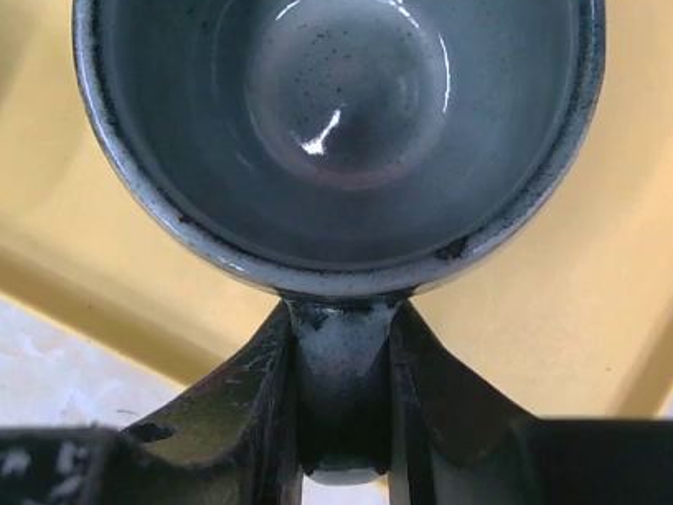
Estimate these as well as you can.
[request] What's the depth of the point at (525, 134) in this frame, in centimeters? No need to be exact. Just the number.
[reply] 11
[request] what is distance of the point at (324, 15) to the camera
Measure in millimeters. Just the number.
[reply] 129
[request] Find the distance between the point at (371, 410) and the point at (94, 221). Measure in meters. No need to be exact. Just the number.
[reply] 0.11
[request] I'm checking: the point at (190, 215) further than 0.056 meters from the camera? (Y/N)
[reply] Y
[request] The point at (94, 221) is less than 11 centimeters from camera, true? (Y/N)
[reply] N
